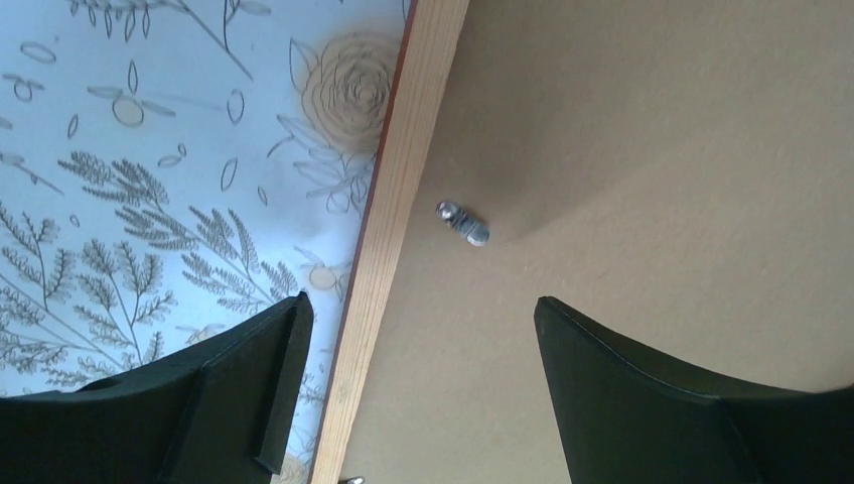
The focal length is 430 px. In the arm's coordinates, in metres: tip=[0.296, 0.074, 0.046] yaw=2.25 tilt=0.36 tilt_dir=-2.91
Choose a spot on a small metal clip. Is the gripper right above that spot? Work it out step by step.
Small metal clip: at (460, 221)
Going straight down, the gripper lands at: (409, 247)
Offset right in the image ≈ 0.021 m
Offset up in the image ≈ 0.011 m
Image right, in the arm's axes = (cos(yaw), sin(yaw)) = (cos(2.25), sin(2.25)) = (-0.628, 0.778)
Image up, in the arm's axes = (-sin(yaw), cos(yaw)) = (-0.778, -0.628)
Move = offset right * image right + offset up * image up = 0.021 * (-0.628, 0.778) + 0.011 * (-0.778, -0.628) = (-0.022, 0.009) m
Target = tip + move = (0.296, 0.074) + (-0.022, 0.009) = (0.274, 0.083) m
Distance to move = sqrt((-0.022)^2 + 0.009^2) = 0.024 m
Lined up (within 0.02 m)? 0.024 >= 0.02, so no
